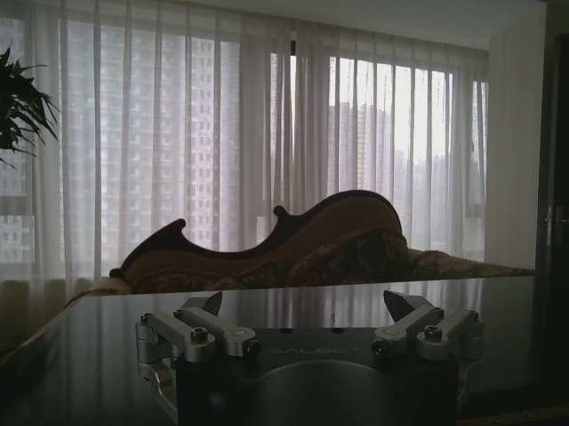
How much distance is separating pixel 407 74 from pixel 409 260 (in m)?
1.787

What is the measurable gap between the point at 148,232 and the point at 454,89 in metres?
2.784

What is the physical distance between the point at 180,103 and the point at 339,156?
1237mm

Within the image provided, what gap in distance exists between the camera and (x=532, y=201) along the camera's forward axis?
2.187m

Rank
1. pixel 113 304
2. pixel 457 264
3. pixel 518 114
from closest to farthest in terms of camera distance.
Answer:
1. pixel 113 304
2. pixel 457 264
3. pixel 518 114

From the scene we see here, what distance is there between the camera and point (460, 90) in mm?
3068

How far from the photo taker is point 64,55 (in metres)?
2.217

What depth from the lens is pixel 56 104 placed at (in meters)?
2.210

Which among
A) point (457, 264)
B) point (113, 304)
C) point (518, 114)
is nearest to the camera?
point (113, 304)

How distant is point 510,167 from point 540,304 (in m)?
2.012

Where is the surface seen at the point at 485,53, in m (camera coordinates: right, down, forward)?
(1.804, -1.464, 3.119)

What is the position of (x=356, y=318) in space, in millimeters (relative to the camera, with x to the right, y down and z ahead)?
(112, 161, 552)

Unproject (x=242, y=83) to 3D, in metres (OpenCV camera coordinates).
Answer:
(-0.309, -0.960, 2.529)

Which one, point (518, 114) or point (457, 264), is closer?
point (457, 264)

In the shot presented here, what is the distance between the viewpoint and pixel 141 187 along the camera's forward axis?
2.362m

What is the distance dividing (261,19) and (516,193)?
7.044 ft

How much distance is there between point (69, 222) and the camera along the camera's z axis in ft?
7.385

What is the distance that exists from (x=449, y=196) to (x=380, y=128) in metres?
0.887

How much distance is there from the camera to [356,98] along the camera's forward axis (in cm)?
279.6

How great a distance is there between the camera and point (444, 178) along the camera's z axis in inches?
119.74

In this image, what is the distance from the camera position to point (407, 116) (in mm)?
2923

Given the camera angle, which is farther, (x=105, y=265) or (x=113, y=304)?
(x=105, y=265)
